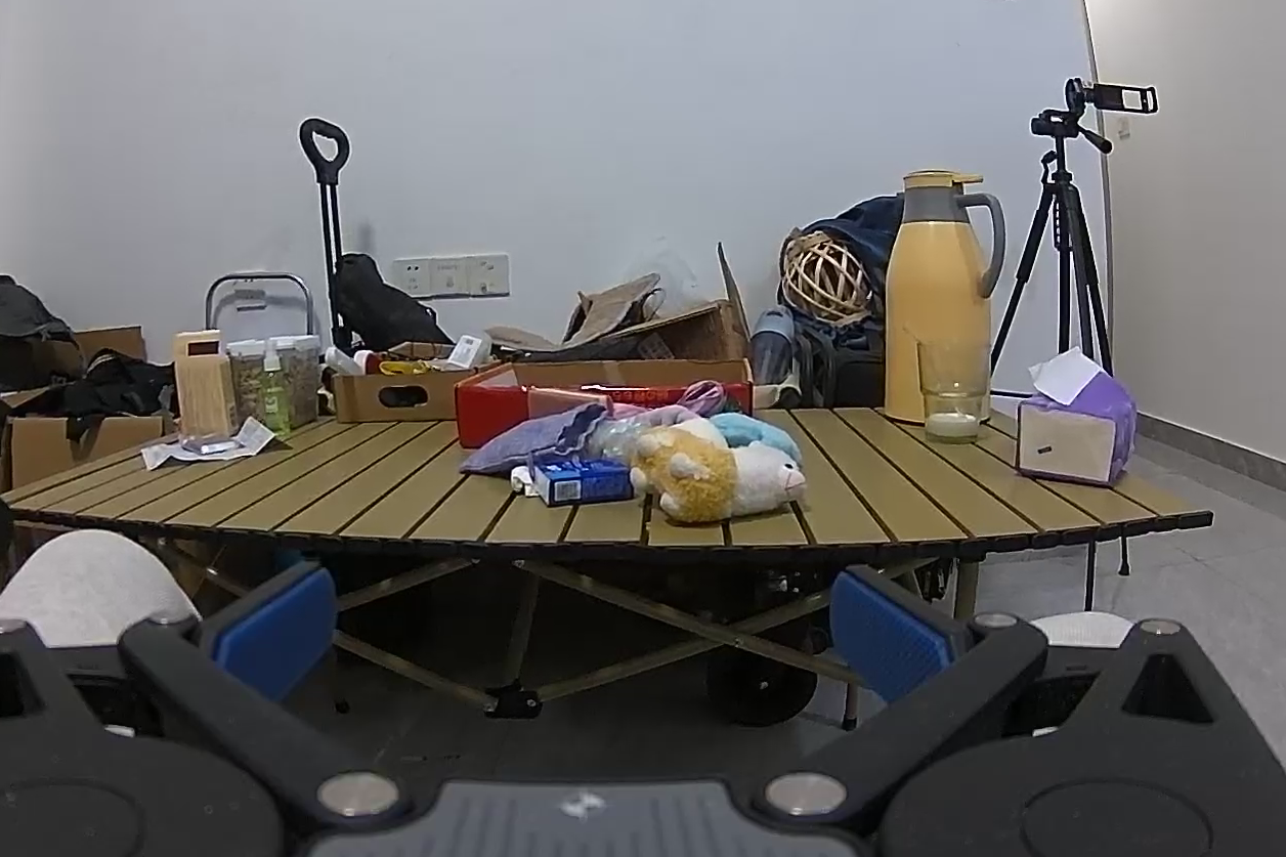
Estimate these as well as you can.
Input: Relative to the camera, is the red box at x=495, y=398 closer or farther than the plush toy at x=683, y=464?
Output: farther
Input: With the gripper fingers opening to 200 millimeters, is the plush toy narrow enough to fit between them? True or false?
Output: true
